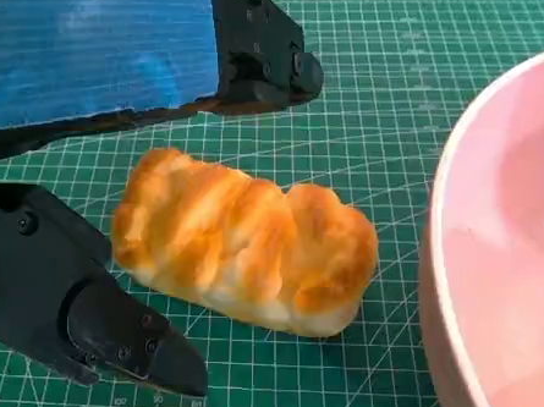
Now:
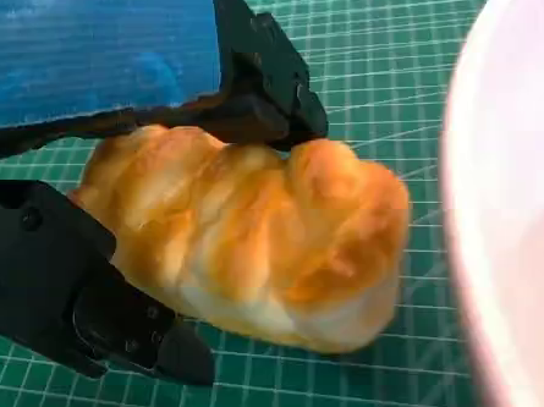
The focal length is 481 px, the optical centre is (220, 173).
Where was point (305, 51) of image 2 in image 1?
hidden
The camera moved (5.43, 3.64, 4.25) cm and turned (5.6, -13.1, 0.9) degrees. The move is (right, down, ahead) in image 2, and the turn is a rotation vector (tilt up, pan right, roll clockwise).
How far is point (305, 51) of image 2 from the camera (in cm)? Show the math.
Same point in image 1: hidden, so can't triangulate
Depth by eye ≈ 24.2 cm
